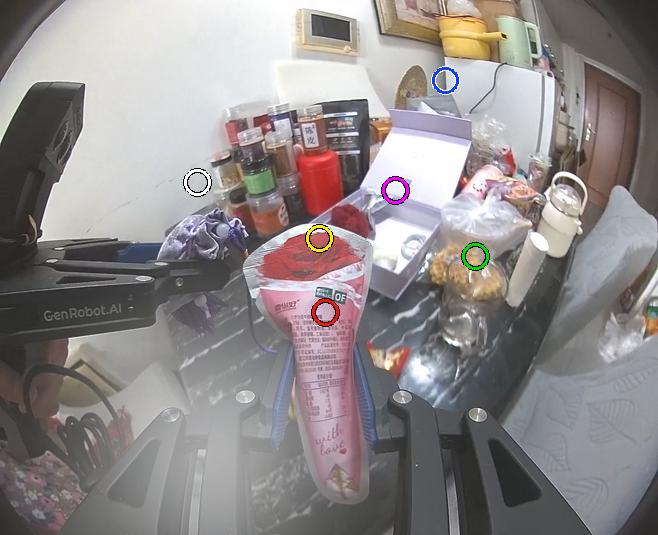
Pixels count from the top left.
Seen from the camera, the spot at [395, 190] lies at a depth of 53.5 cm.
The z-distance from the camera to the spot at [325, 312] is 12.1 cm.
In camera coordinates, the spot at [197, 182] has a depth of 58.8 cm.
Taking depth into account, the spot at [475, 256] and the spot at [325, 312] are 36.5 cm apart.
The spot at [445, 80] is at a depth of 83.6 cm.
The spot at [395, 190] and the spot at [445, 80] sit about 93.4 cm from each other.
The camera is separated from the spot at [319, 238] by 14.1 cm.
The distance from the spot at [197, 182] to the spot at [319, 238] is 61.0 cm.
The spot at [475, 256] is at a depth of 37.3 cm.
